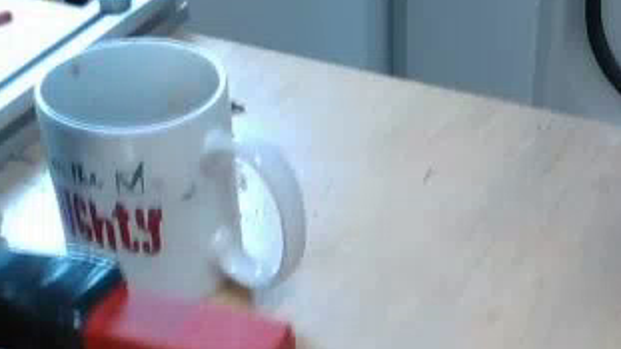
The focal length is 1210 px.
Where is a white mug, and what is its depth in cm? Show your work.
Location: (134, 110)
Opposite edges: (58, 195), (269, 145)
Span in the image = √((269 − 58)² + (195 − 145)²) = 217 px
Physical span ≈ 9.7 cm
Depth = focal length × physical span ÷ span in the image = 1210 × 9.7 ÷ 217 = 54.1 cm
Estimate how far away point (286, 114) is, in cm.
68.5
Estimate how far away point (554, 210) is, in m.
0.611
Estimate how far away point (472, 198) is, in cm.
61.9
